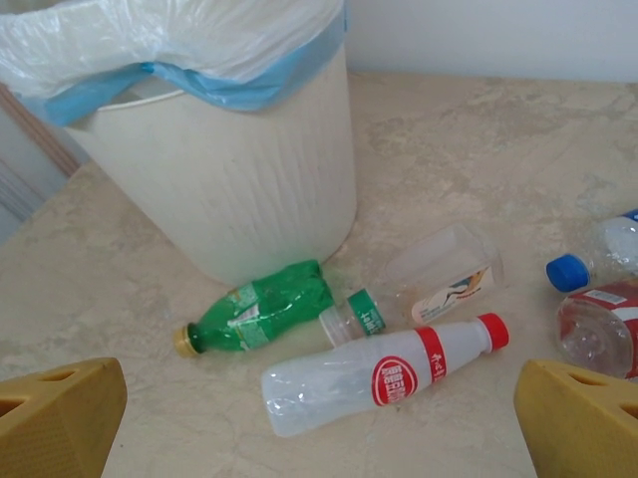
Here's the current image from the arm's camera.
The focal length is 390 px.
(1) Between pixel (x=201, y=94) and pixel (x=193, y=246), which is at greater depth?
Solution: pixel (x=193, y=246)
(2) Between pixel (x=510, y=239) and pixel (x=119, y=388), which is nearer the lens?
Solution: pixel (x=119, y=388)
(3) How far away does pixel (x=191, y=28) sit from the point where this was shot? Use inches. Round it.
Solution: around 8 inches
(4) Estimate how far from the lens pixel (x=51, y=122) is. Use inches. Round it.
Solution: around 10 inches
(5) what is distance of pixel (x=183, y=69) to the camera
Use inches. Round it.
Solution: around 8 inches
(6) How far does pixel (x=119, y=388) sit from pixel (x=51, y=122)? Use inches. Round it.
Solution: around 9 inches
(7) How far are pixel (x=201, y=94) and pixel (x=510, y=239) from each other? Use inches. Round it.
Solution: around 13 inches
